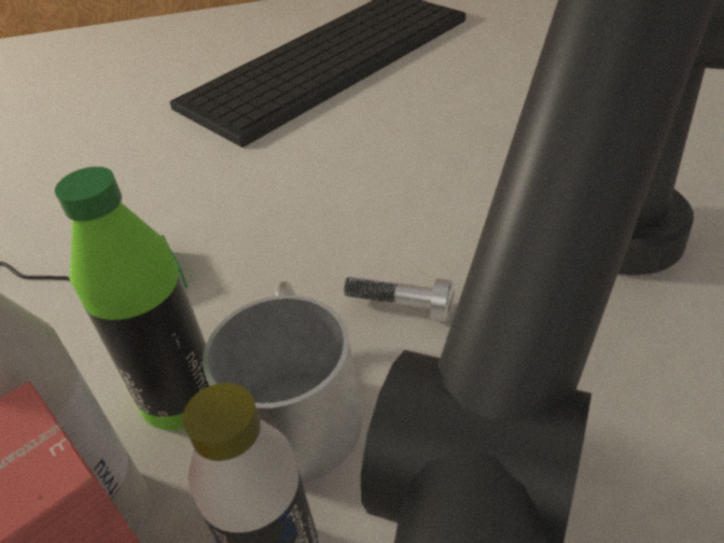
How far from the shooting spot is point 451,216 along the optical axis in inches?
22.85

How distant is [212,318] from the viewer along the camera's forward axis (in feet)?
1.700

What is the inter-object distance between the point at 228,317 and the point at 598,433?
23.4 cm

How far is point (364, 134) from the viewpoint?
0.690m

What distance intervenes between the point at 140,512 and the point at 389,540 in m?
0.145

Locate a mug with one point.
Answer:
(288, 366)

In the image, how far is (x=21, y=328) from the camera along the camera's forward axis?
0.300 m

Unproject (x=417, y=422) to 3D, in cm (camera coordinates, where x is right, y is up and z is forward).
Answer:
(2.0, -5.4, 24.2)

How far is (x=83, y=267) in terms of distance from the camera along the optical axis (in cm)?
35.9

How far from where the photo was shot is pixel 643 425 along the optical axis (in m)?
0.416

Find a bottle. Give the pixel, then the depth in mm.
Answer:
(133, 296), 367 mm

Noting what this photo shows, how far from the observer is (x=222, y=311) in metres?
0.522

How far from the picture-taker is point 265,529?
304mm

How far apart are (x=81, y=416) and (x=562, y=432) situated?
230 millimetres

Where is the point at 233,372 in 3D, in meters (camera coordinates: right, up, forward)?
(-0.081, -0.063, 0.428)

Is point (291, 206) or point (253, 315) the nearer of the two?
point (253, 315)

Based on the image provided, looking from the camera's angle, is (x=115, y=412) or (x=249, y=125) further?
(x=249, y=125)

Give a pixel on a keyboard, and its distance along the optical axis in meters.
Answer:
(312, 68), 0.775 meters

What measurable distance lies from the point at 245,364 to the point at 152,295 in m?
0.088

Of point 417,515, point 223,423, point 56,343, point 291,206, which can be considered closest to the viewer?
point 417,515
